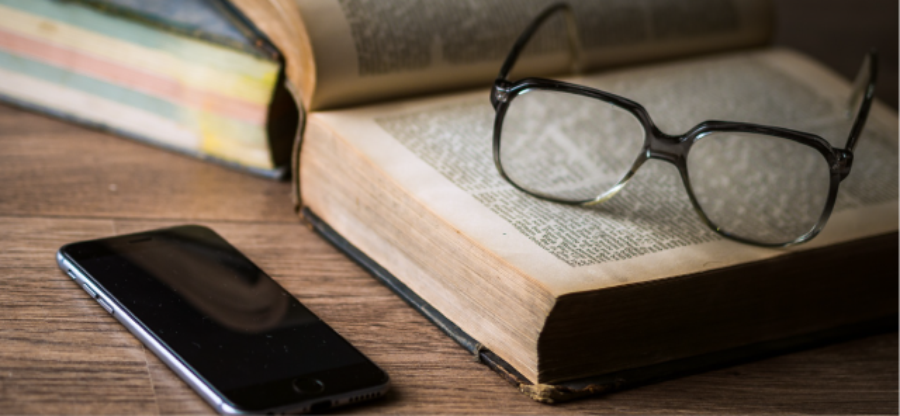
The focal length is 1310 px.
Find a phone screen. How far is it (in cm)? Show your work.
Location: (222, 316)
Edge pixels: (76, 243), (371, 384)
Size in the image = sqrt((371 - 76)^2 + (384 - 243)^2) = 327 px
Real size ≈ 11.4 cm
Depth = focal length * real size / size in the image = 1310 * 11.4 / 327 = 45.7 cm
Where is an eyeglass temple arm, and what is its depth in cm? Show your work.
Location: (862, 97)
Edge pixels: (850, 151), (872, 51)
Size in the image = sqrt((872 - 850)^2 + (151 - 51)^2) = 102 px
Real size ≈ 4.8 cm
Depth = focal length * real size / size in the image = 1310 * 4.8 / 102 = 61.6 cm
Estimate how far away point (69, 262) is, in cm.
47.8
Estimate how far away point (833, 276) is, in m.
0.495
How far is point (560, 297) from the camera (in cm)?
44.0
